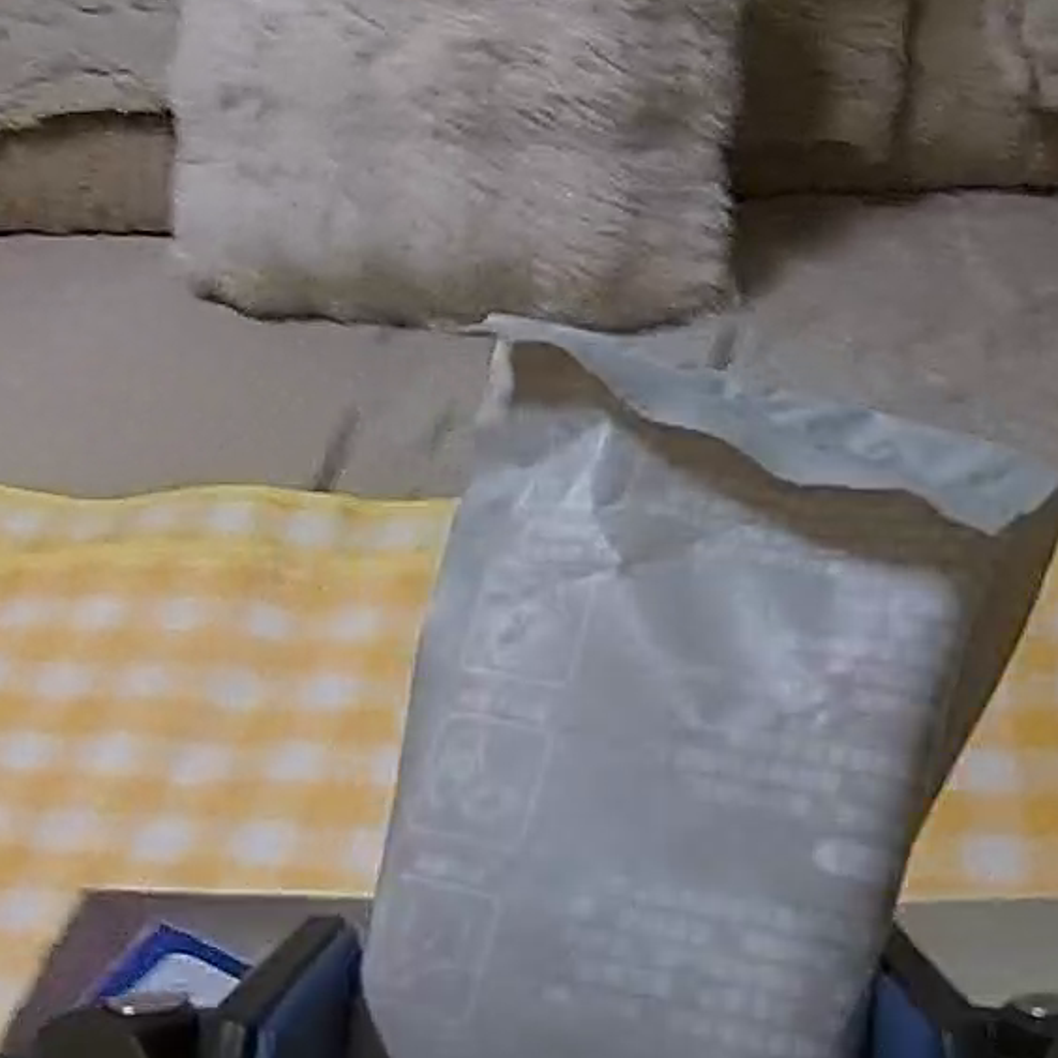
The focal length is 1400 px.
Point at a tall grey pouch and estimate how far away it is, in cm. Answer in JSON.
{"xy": [693, 781], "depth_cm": 11.4}
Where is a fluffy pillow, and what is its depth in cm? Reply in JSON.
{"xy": [458, 21], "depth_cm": 70.1}
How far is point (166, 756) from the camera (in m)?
0.493
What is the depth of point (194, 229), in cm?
80.7
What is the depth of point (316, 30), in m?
0.729
